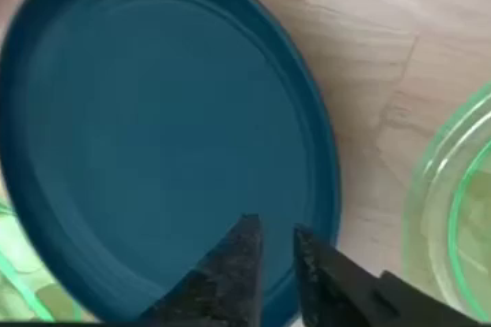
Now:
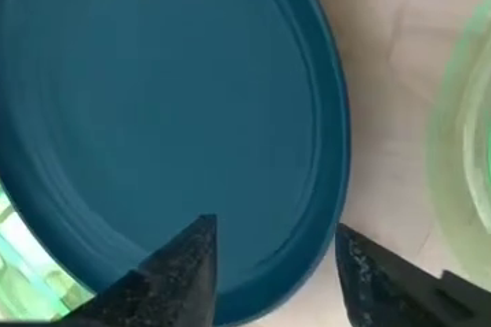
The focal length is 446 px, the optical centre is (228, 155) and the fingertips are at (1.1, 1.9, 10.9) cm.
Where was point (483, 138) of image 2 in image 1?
[446, 220]
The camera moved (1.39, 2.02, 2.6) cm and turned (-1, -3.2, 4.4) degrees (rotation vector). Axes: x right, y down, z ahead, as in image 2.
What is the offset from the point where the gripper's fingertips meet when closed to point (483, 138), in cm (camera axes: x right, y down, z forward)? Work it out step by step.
Match in image 1: (446, 220)
Lens distortion: small
With the camera's turn undone = (446, 220) rotated by (1, 3.2, -4.4) degrees = (481, 196)
Shift in y = 196 − 138 = 58 px
Pixels from centre = 196 − 155 = 41 px
Depth = (focal length × move down − pixels from centre × move ahead) / shift = (446 × 2.02 − 41 × 2.6) / 58 = (900.92 − 106.6) / 58 = 794.32 / 58 = 13.7 cm
Right of the camera = (x − centre x) × depth / focal length = (483 − 228) × 13.7 / 446 = 7.8 cm
Down from the camera = (y − centre y) × depth / focal length = (138 − 155) × 13.7 / 446 = -0.5 cm
From the fingertips = (right, down, depth) − fingertips = (7.8, -0.5, 13.7) − (1.1, 1.9, 10.9) = (6.7, -2.4, 2.8) cm
If I closed now, would that point be between the fingertips? no
